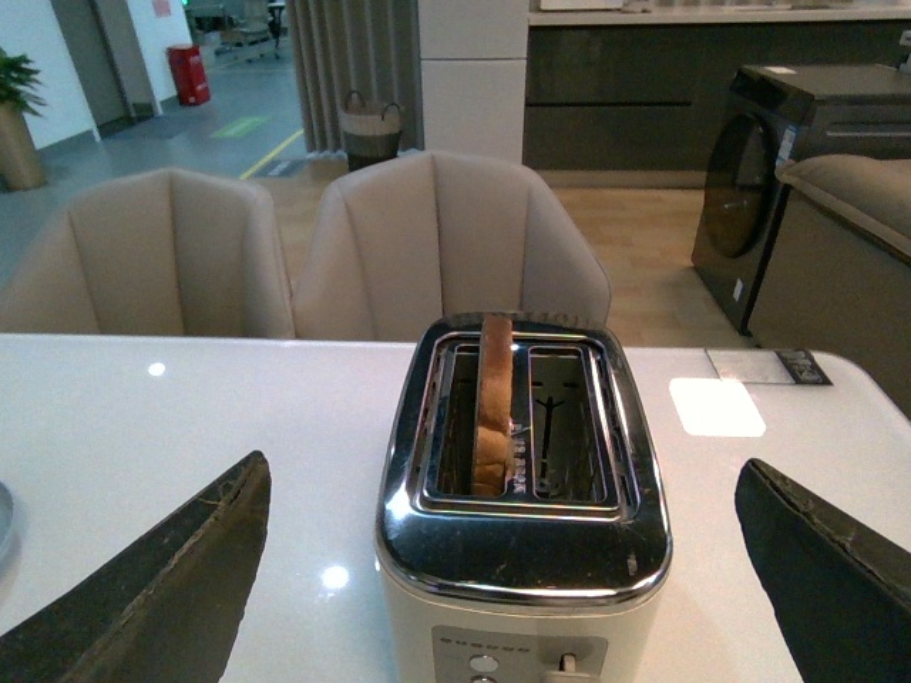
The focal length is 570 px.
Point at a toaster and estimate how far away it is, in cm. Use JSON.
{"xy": [527, 584], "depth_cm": 25.5}
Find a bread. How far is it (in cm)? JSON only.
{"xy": [491, 463], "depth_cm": 31.7}
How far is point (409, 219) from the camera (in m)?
0.907
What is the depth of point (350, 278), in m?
0.871
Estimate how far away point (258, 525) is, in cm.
9.4
